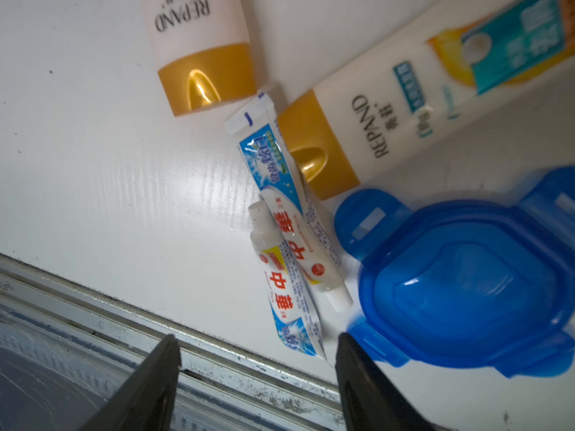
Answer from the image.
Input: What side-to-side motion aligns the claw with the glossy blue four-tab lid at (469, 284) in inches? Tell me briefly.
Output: 4 inches right, more or less.
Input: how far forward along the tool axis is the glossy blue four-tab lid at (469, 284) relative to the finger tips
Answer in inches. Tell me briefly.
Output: Approximately 1 inch.
